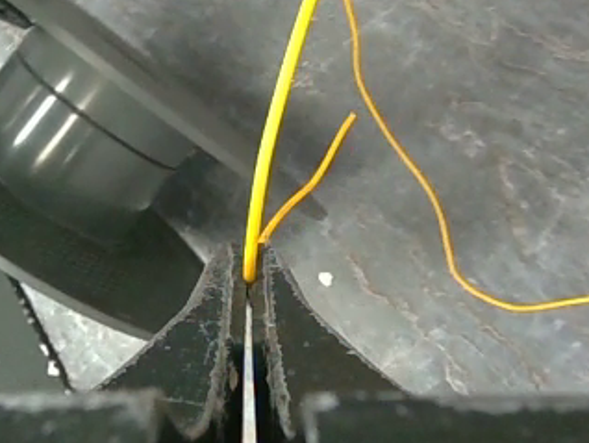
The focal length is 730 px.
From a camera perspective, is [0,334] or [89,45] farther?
[0,334]

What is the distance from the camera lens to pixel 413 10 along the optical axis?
0.37 meters

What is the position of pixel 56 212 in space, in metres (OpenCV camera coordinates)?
(-0.084, -0.003, 0.252)

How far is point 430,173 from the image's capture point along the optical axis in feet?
1.20

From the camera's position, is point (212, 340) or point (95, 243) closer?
point (212, 340)

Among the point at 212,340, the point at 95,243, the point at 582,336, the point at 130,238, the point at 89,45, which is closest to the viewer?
the point at 212,340

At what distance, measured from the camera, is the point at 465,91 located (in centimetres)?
36.3

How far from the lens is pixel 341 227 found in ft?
1.22

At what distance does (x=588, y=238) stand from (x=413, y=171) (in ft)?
0.29

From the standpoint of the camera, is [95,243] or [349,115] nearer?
[95,243]

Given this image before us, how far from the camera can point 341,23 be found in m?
0.38

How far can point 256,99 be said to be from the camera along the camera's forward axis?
1.257ft

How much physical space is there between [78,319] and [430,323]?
18.9cm

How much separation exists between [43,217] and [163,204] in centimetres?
14.3

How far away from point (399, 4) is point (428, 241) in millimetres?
123

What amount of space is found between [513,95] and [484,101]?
14 millimetres

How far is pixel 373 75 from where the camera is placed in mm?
372

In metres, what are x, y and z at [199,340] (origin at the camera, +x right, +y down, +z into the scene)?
(-0.013, 0.016, 0.097)

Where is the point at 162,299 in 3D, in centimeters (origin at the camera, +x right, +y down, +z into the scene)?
(-4.9, 2.9, 27.0)

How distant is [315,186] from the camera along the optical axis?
37.5cm

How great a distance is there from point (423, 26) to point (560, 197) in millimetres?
108

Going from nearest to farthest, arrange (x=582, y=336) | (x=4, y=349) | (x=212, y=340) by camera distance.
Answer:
(x=212, y=340)
(x=582, y=336)
(x=4, y=349)

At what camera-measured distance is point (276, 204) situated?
37.8 centimetres
